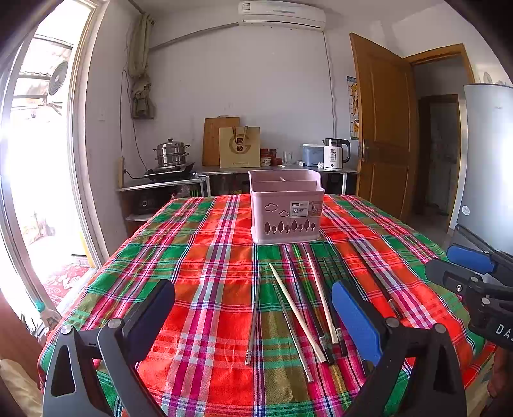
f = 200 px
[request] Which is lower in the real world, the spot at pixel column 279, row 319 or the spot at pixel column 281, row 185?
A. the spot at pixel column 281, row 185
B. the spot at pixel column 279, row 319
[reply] B
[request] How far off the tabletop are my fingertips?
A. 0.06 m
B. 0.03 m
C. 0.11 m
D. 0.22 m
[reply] C
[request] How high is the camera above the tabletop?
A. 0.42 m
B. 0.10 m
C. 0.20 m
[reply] C
